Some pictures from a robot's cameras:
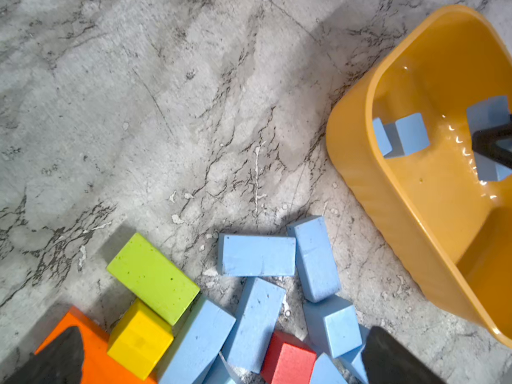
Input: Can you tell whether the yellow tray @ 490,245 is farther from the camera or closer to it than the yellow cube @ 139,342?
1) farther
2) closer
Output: 1
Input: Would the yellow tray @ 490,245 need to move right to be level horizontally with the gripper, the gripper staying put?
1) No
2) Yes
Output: 1
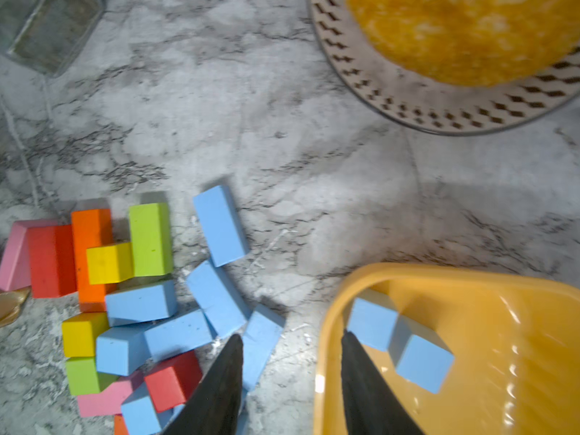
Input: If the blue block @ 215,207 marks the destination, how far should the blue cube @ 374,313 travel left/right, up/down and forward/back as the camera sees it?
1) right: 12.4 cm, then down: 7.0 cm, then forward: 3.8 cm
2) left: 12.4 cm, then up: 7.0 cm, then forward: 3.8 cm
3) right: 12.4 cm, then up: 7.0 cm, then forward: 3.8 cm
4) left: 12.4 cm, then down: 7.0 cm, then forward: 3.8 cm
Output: 2
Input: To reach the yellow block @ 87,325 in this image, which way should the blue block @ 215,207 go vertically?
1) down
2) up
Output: 1
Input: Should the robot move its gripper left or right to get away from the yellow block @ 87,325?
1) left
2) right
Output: 2
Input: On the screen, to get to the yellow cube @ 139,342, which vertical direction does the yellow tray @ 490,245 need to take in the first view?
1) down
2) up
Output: 1
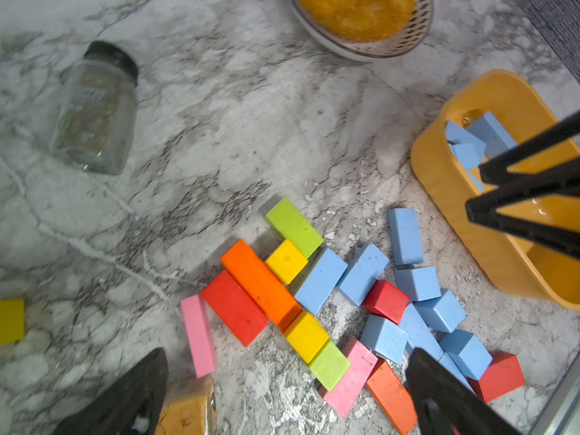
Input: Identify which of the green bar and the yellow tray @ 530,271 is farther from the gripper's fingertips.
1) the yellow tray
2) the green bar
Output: 1
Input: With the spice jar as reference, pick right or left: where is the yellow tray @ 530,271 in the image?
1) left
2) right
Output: 2
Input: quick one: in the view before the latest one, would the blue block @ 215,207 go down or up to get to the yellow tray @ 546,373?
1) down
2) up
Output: 1
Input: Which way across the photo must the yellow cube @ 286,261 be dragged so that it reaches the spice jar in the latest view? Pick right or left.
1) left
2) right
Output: 1
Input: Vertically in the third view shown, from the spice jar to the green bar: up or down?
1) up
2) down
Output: 2
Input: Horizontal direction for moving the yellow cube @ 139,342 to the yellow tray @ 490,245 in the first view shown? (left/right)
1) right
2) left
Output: 1
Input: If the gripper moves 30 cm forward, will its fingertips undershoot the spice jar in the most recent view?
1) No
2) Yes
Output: 1
